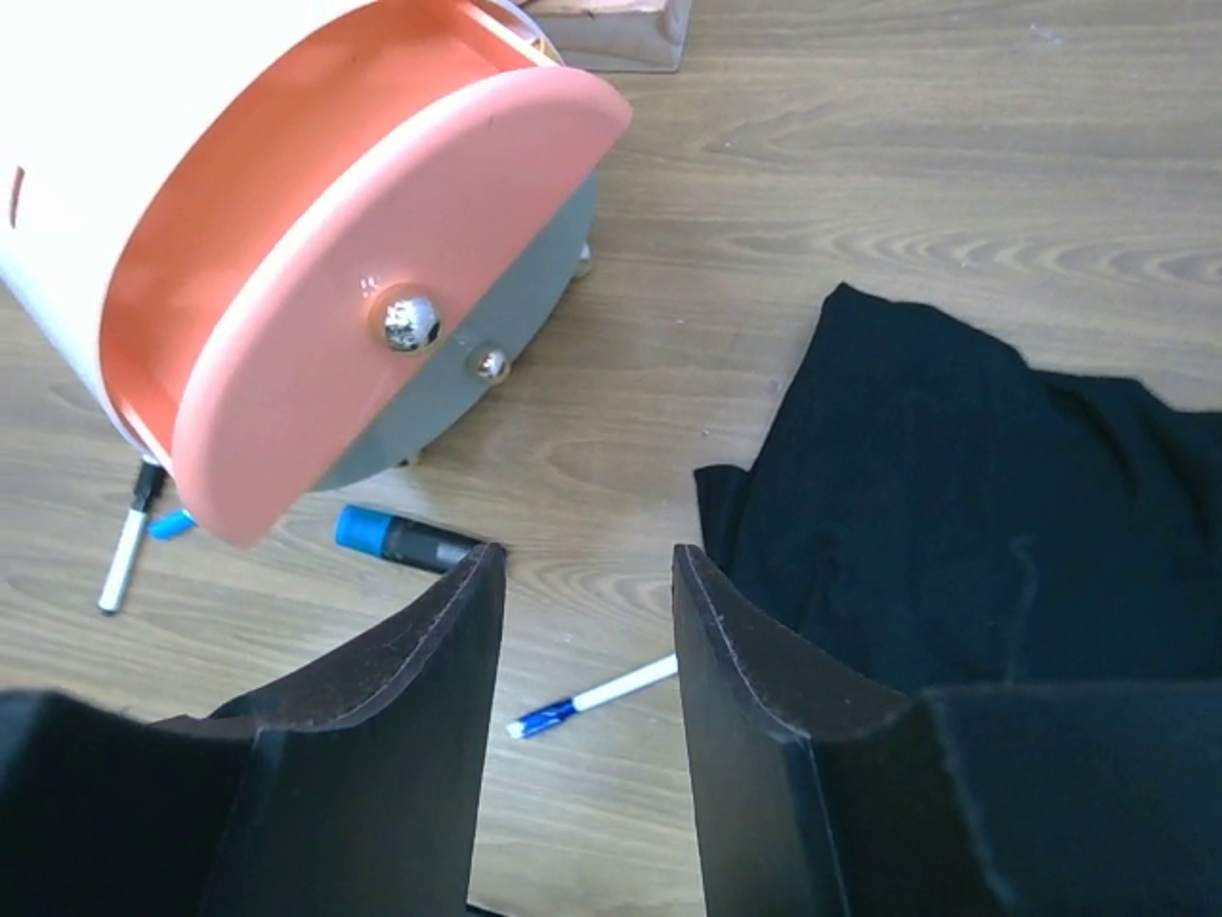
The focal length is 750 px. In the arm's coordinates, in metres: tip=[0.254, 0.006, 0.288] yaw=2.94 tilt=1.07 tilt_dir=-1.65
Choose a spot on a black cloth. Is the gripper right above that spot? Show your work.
Black cloth: pixel (957, 514)
Spot straight below the gripper: (715, 585)
Offset right in the image ≈ 0.124 m
Offset up in the image ≈ 0.032 m
Image right, in the arm's axes = (cos(yaw), sin(yaw)) = (cos(2.94), sin(2.94)) = (-0.980, 0.200)
Image up, in the arm's axes = (-sin(yaw), cos(yaw)) = (-0.200, -0.980)
Move = offset right × image right + offset up × image up = 0.124 × (-0.980, 0.200) + 0.032 × (-0.200, -0.980) = (-0.128, -0.007) m
Goal = tip + move = (0.254, 0.006) + (-0.128, -0.007) = (0.126, -0.001) m
Length of the move = √((-0.128)² + (-0.007)²) = 0.128 m
Lined up (within 0.02 m)? 0.128 ≥ 0.02, so no
